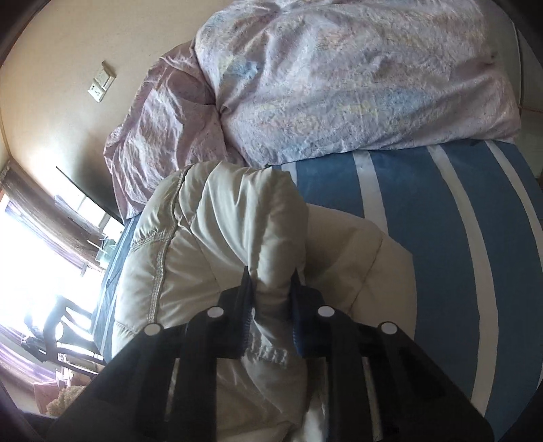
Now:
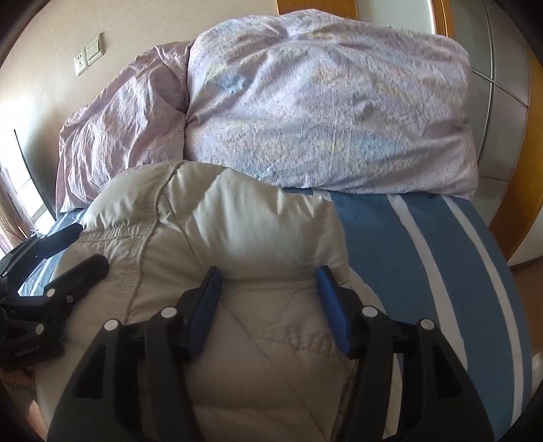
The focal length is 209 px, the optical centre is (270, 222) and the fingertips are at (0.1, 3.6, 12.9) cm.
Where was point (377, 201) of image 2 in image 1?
[419, 154]
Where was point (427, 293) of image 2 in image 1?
[466, 254]
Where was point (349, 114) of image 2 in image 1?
[366, 74]
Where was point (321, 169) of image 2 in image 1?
[354, 133]
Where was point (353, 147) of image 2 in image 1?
[380, 106]
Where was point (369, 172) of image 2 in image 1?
[402, 127]
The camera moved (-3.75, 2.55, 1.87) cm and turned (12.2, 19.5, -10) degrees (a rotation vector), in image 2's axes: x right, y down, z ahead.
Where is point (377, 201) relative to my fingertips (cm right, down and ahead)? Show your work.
In image 1: (419, 154)
Lens distortion: too large to triangulate
Estimated depth ≈ 30.7 cm
Right of the camera ≈ 17.5 cm
Down from the camera ≈ -3.4 cm
From the fingertips = (right, down, depth) - fingertips = (17.5, -3.4, 30.7) - (0.1, 3.6, 12.9) = (17.4, -7.0, 17.8) cm
Between the fingers? no
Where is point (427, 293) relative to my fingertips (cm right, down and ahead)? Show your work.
In image 1: (466, 254)
Lens distortion: too large to triangulate
Estimated depth ≈ 18.0 cm
Right of the camera ≈ 18.1 cm
Down from the camera ≈ 8.3 cm
From the fingertips = (right, down, depth) - fingertips = (18.1, 8.3, 18.0) - (0.1, 3.6, 12.9) = (18.0, 4.7, 5.1) cm
Between the fingers? no
